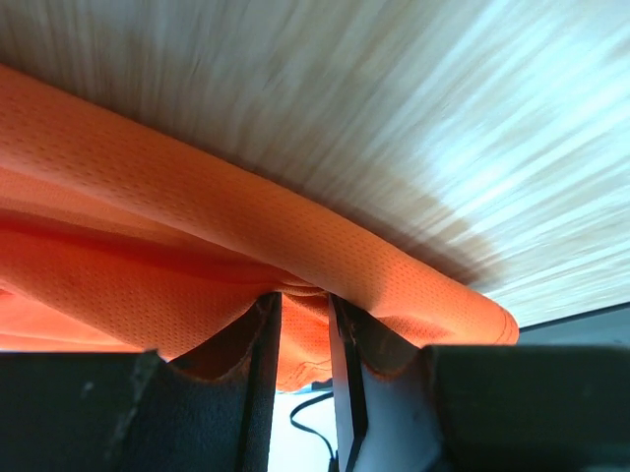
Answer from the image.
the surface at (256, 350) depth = 0.083 m
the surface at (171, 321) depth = 0.127 m
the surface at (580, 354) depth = 0.035 m
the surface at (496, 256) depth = 0.124 m
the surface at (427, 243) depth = 0.117 m
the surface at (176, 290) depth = 0.125 m
